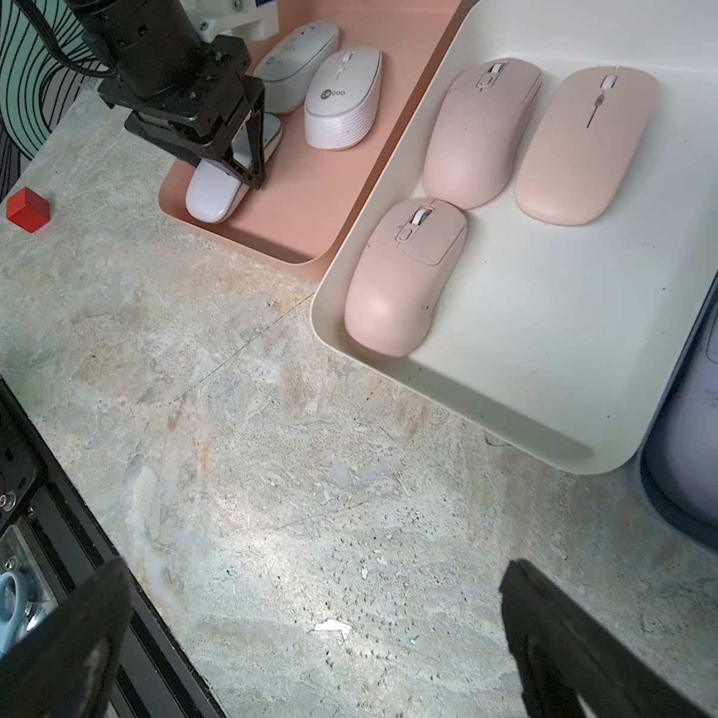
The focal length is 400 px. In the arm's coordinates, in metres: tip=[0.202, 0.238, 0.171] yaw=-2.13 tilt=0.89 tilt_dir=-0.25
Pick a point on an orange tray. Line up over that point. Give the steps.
Orange tray: at (290, 222)
Where the gripper would land: (410, 548)
Offset right in the image: about -0.080 m
Offset up in the image: about 0.238 m
Image right, in the arm's axes = (cos(yaw), sin(yaw)) = (cos(-2.13), sin(-2.13)) = (-0.531, -0.848)
Image up, in the arm's axes = (-sin(yaw), cos(yaw)) = (0.848, -0.531)
Move = offset right * image right + offset up * image up = -0.080 * (-0.531, -0.848) + 0.238 * (0.848, -0.531) = (0.244, -0.059) m
Goal = tip + move = (0.202, 0.238) + (0.244, -0.059) = (0.446, 0.179) m
Distance to move = sqrt(0.244^2 + (-0.059)^2) = 0.251 m
Already lined up (within 0.02 m)? 0.251 >= 0.02, so no
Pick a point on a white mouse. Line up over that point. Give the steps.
White mouse: at (214, 195)
Where the gripper would land: (410, 548)
Offset right in the image: about -0.141 m
Offset up in the image: about 0.262 m
Image right, in the arm's axes = (cos(yaw), sin(yaw)) = (cos(-2.13), sin(-2.13)) = (-0.531, -0.848)
Image up, in the arm's axes = (-sin(yaw), cos(yaw)) = (0.848, -0.531)
Move = offset right * image right + offset up * image up = -0.141 * (-0.531, -0.848) + 0.262 * (0.848, -0.531) = (0.297, -0.020) m
Goal = tip + move = (0.202, 0.238) + (0.297, -0.020) = (0.499, 0.218) m
Distance to move = sqrt(0.297^2 + (-0.020)^2) = 0.298 m
Already lined up (within 0.02 m)? 0.298 >= 0.02, so no
